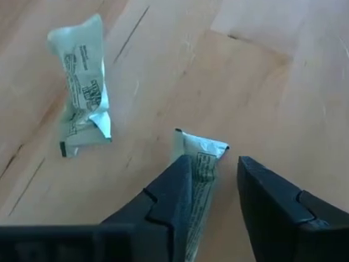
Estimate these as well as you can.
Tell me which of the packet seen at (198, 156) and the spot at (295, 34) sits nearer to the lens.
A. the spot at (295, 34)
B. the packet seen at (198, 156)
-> B
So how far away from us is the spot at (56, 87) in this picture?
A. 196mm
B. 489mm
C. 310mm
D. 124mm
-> D
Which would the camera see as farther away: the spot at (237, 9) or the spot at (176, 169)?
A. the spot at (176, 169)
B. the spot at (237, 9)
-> B
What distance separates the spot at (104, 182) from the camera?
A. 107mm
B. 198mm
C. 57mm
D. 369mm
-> A
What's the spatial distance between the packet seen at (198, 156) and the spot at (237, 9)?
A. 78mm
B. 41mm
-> A
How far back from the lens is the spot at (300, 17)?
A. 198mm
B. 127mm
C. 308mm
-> B
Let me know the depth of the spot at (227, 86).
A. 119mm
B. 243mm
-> A
